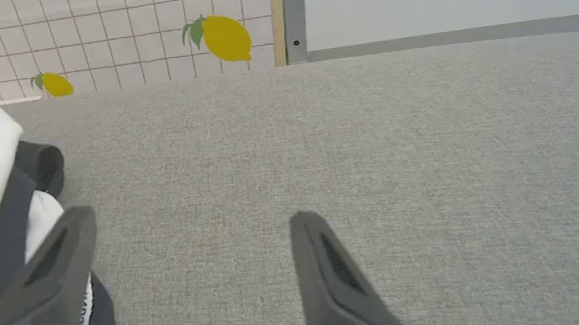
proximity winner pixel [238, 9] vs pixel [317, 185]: pixel [317, 185]
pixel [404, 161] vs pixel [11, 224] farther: pixel [404, 161]
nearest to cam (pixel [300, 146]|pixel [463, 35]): pixel [300, 146]
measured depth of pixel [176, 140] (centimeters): 30
